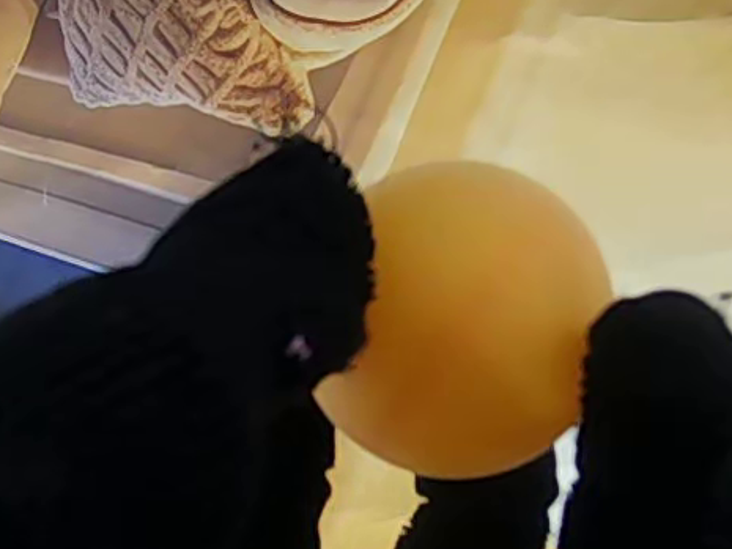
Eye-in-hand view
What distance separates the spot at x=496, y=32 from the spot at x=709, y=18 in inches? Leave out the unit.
4.6

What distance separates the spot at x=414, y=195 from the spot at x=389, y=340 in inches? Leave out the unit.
0.8

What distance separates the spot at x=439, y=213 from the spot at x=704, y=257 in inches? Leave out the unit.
15.0

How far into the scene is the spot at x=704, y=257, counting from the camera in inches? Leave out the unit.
18.1

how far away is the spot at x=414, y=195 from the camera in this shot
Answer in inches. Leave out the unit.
4.7

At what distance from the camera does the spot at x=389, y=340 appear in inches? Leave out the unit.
4.5

